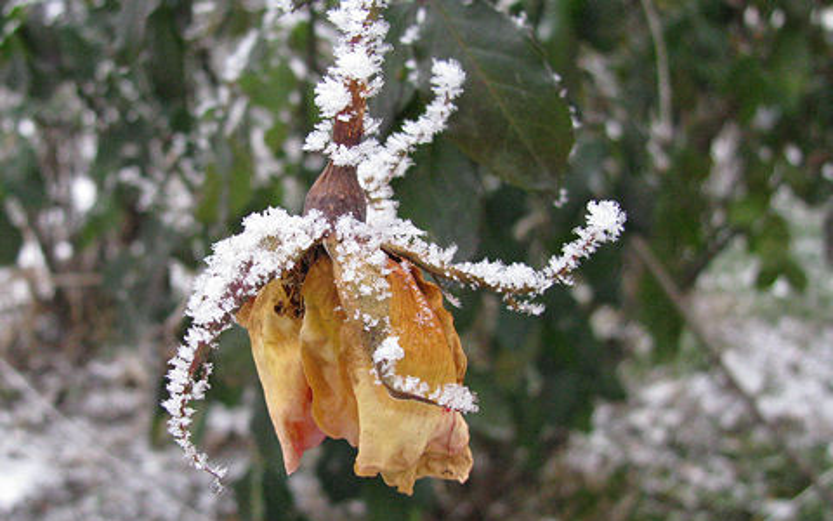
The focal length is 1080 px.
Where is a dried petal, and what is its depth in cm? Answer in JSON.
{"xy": [282, 370], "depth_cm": 12.6}
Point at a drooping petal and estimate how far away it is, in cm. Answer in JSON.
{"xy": [424, 362], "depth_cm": 12.0}
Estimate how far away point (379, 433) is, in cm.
11.9
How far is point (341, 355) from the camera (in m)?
0.123
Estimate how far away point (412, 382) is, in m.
0.116
